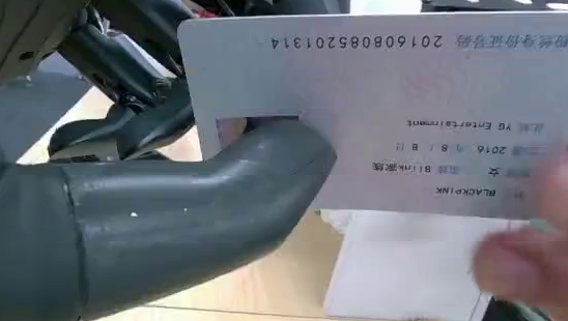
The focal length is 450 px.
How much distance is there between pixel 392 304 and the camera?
0.486m

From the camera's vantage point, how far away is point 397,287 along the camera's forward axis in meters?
0.480

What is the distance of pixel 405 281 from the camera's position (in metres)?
0.479

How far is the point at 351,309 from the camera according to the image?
47.8cm

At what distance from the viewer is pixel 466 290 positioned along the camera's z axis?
49.8 centimetres

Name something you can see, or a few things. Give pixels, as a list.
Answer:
- printed card (390,100)

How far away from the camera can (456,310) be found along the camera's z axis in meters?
0.504
